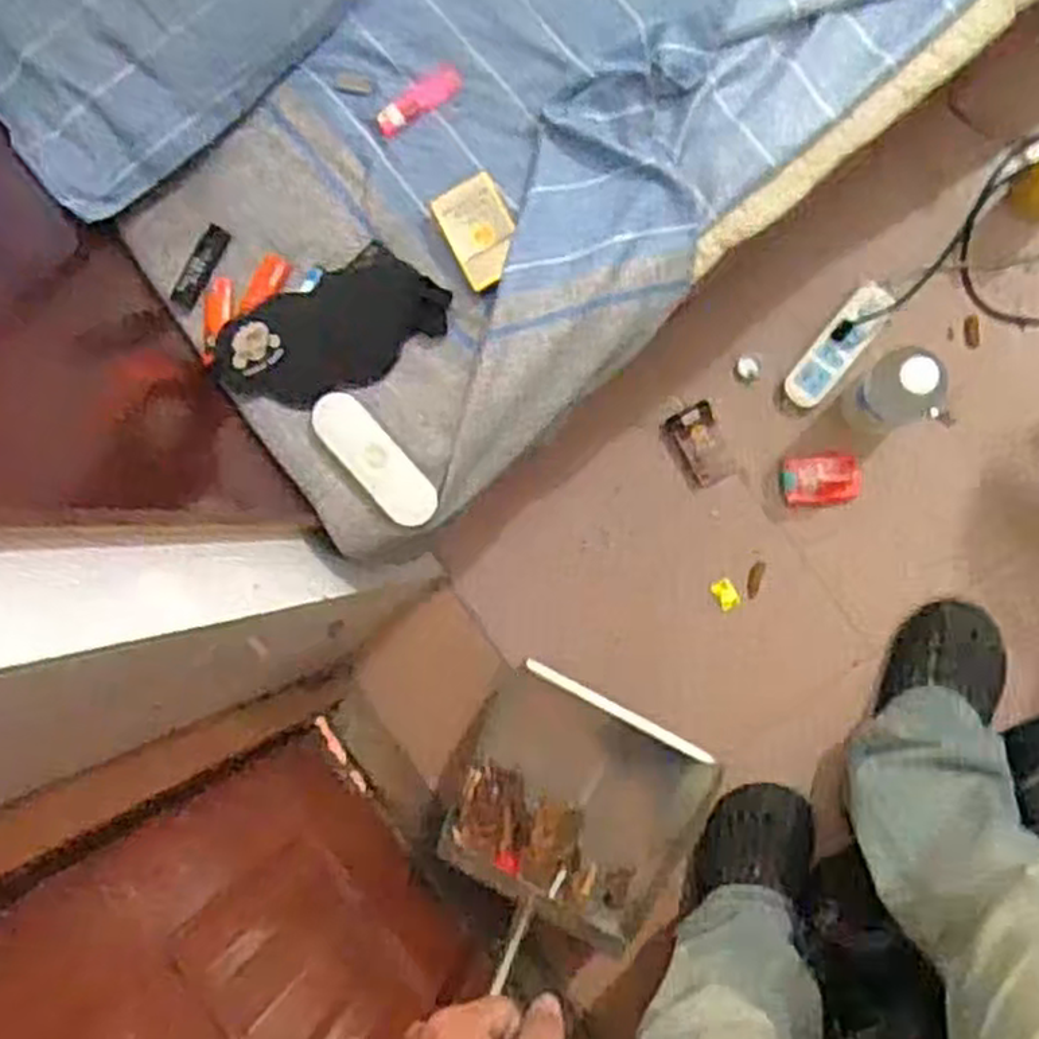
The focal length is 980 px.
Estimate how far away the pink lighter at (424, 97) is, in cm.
84.8
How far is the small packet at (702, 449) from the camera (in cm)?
122.4
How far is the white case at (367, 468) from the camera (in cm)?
83.7
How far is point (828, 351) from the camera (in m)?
1.18
